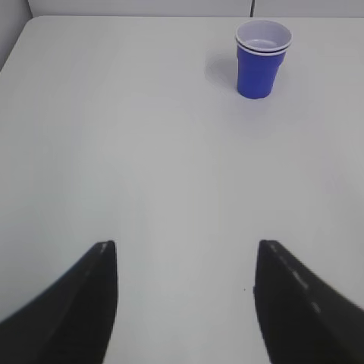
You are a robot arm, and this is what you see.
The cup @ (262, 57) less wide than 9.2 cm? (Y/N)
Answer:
Y
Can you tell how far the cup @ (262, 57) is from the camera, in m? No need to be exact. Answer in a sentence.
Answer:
The cup @ (262, 57) has a depth from the camera of 0.47 m.
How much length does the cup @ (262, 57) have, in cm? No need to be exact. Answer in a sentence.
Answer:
Judging from the image, the cup @ (262, 57) is about 10 cm long.
